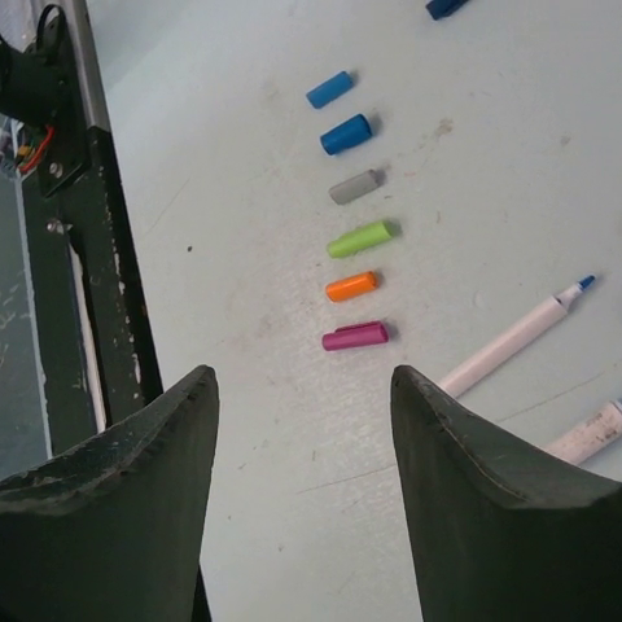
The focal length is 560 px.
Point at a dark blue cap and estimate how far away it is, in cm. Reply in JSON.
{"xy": [351, 132], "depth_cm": 35.7}
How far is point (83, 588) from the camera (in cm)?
6.1
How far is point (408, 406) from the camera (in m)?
0.121
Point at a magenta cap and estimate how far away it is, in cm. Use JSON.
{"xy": [367, 333], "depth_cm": 33.2}
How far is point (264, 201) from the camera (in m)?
0.404
